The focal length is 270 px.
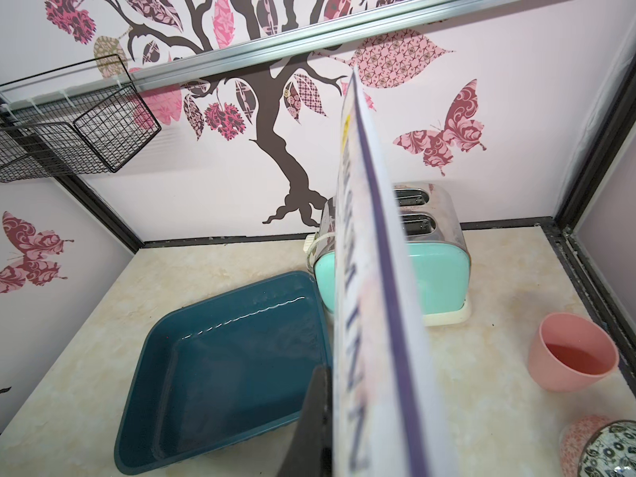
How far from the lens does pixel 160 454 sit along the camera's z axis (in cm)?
47.7

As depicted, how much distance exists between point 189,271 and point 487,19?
83.3 cm

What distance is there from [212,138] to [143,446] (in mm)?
554

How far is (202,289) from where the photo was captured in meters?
0.713

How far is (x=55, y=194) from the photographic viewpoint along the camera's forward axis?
74.1cm

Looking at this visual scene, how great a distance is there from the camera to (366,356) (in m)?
0.063

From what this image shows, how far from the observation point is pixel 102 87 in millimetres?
540

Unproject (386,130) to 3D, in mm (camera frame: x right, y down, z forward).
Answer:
(144, -211, 544)

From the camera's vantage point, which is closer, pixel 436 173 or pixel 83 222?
pixel 436 173

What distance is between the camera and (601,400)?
0.366 meters

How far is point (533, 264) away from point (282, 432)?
56.2 cm

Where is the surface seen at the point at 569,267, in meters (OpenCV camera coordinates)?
(0.501, 0.054, 0.502)

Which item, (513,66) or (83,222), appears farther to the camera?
(83,222)

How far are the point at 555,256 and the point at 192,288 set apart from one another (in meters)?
0.840

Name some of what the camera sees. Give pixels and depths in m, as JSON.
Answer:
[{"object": "patterned bowl", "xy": [618, 450], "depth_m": 0.311}, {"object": "pink cup", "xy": [572, 354], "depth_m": 0.368}]

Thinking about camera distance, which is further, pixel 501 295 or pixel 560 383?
pixel 501 295

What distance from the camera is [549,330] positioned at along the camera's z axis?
0.363 metres

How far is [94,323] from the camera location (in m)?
0.727
